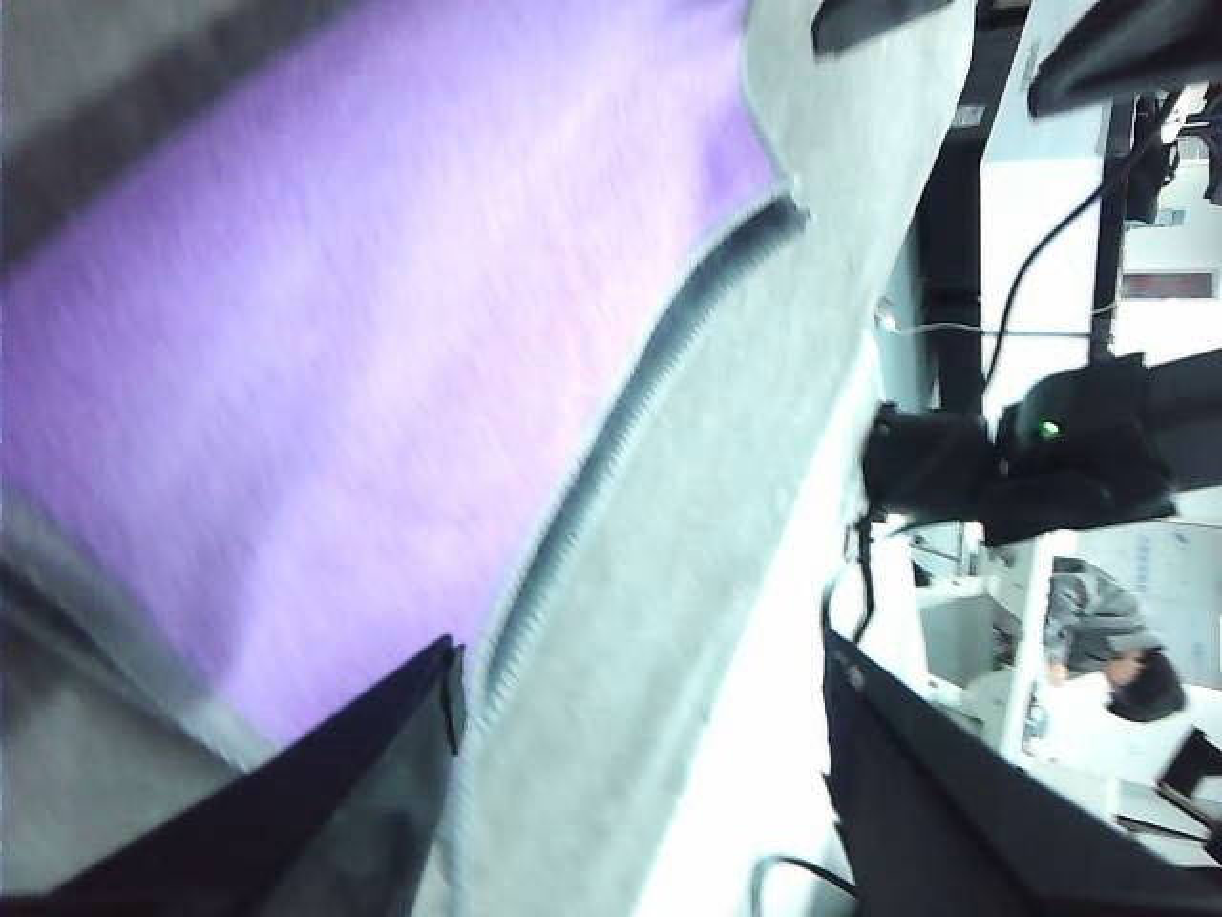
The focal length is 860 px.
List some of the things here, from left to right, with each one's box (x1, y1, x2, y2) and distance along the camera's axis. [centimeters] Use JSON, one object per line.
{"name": "gray cloth", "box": [0, 623, 237, 894], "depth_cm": 12.5}
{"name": "gray cloth", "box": [0, 0, 353, 266], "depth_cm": 11.7}
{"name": "purple towel", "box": [4, 0, 773, 741], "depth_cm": 13.4}
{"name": "gray cloth", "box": [416, 0, 972, 917], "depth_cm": 24.8}

